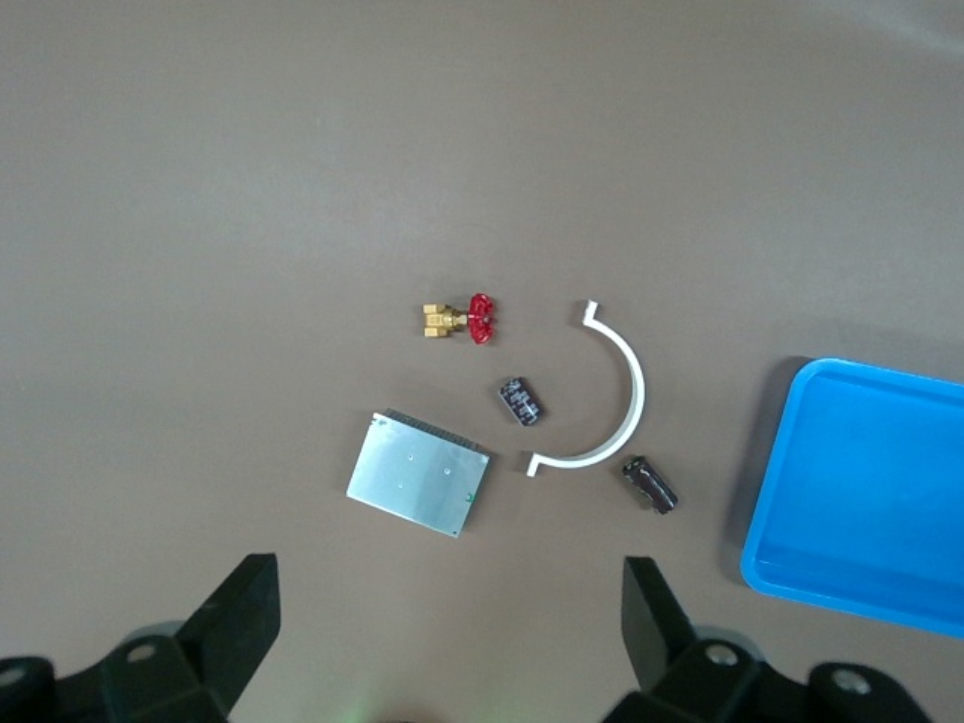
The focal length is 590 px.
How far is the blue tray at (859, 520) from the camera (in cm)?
63.1
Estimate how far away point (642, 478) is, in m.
0.623
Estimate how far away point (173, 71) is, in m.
0.617
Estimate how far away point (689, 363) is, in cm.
62.9
